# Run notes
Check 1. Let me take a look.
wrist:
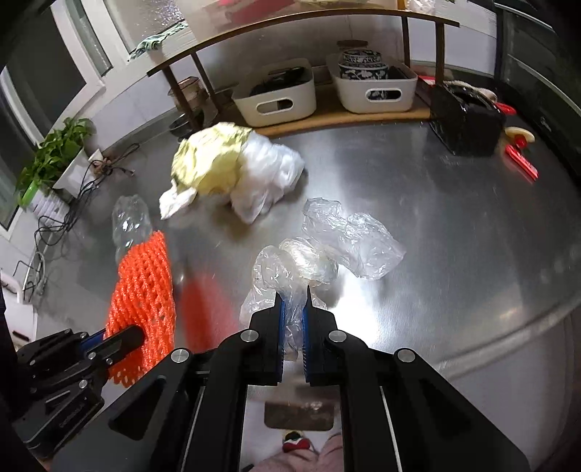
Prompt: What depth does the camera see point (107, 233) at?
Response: 340 millimeters.

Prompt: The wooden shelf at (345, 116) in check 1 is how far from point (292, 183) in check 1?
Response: Roughly 191 millimeters.

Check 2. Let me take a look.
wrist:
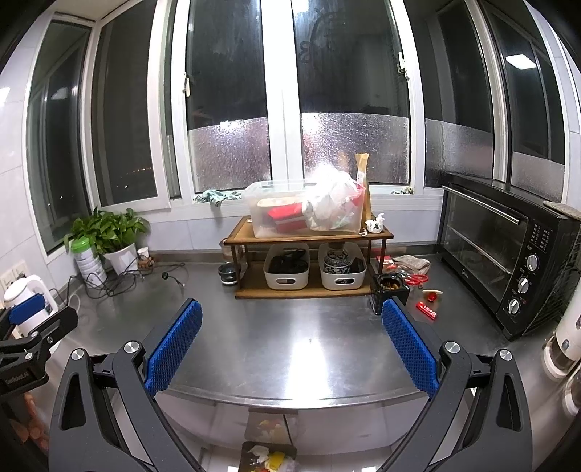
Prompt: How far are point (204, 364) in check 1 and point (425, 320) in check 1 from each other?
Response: Around 175 millimeters, point to point.

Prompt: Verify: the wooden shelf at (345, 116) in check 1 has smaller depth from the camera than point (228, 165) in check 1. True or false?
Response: False

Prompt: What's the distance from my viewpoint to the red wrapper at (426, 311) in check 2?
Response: Looks like 525 millimeters.

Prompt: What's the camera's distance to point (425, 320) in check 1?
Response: Depth: 157 millimeters.

